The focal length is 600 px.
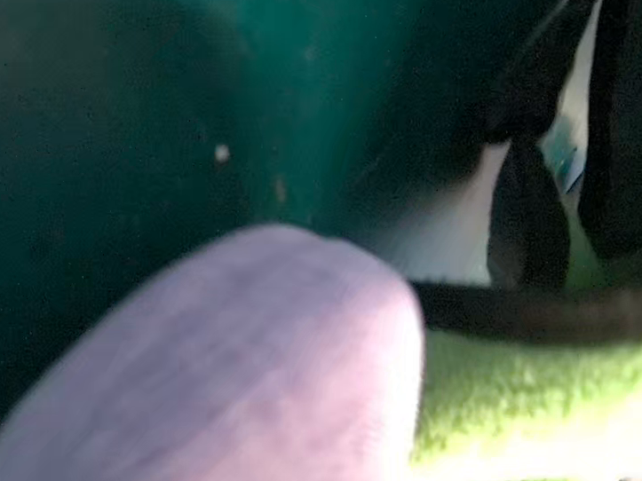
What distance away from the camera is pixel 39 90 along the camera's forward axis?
1.98 inches

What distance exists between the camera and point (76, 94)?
5.4cm

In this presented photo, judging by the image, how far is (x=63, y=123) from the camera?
5.4 cm

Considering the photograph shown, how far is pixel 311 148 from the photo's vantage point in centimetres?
9.3

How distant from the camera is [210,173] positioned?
7.5 centimetres

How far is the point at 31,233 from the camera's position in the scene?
2.20 inches

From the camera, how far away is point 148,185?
0.066 m

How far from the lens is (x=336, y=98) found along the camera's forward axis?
0.092 meters

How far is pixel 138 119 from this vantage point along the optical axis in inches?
2.41
